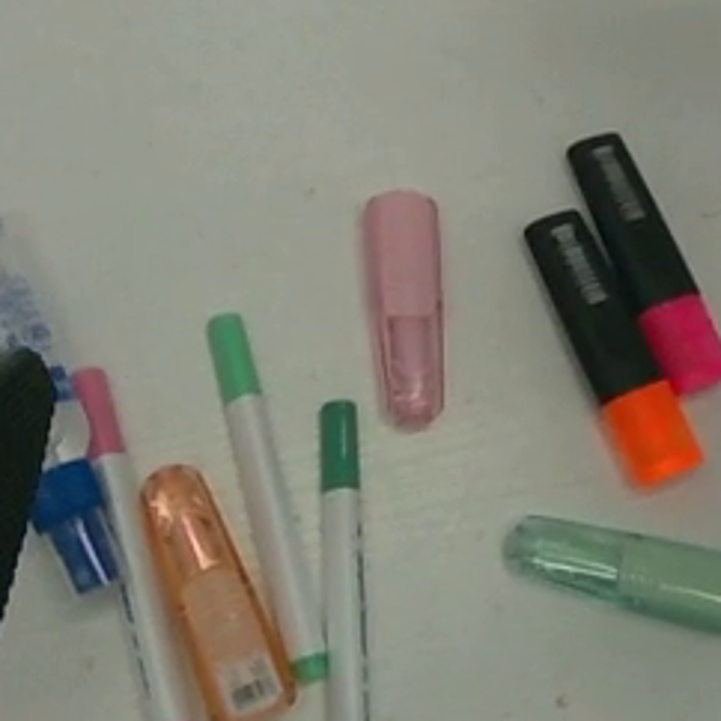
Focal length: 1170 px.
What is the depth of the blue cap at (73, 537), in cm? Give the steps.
Physical size: about 3.8 cm
Endpoints: (57, 467), (86, 591)
Size in pixels = sqrt((86 - 57)^2 + (591 - 467)^2) = 127 px
Distance from the camera = focal length * physical size / size in pixels = 1170 * 3.8 / 127 = 35.0 cm
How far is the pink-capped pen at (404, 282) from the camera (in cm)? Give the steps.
Physical size: about 8.6 cm
Endpoints: (398, 191), (416, 426)
Size in pixels = sqrt((416 - 398)^2 + (426 - 191)^2) = 236 px
Distance from the camera = focal length * physical size / size in pixels = 1170 * 8.6 / 236 = 42.6 cm
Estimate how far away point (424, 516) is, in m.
0.394
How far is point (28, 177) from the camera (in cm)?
41.1
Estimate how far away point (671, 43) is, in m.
0.492
